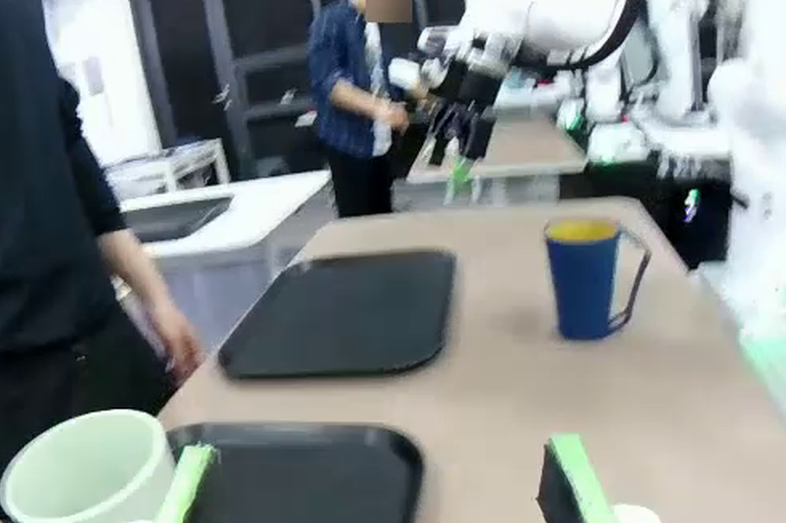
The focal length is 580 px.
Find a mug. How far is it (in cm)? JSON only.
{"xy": [581, 244], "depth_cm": 52.7}
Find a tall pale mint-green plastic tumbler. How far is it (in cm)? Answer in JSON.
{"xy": [92, 480], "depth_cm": 27.4}
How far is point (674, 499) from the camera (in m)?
0.36
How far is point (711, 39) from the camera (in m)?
3.64
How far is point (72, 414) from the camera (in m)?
0.54
